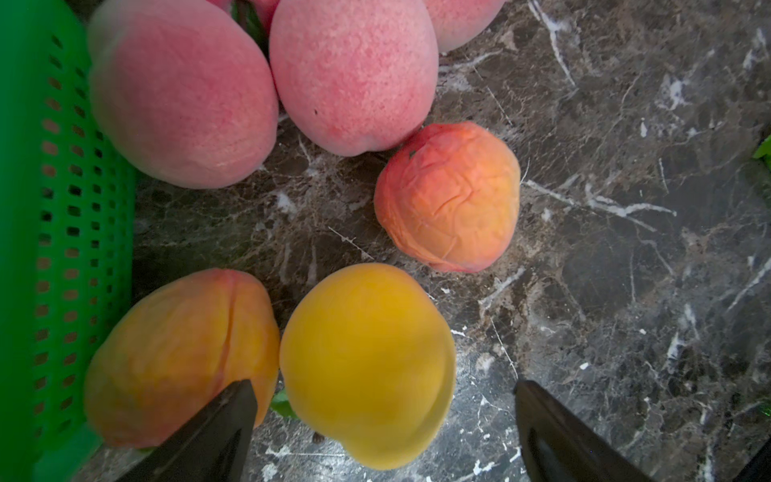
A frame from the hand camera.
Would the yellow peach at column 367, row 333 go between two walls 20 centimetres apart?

yes

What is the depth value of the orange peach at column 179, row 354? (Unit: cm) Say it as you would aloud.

ten centimetres

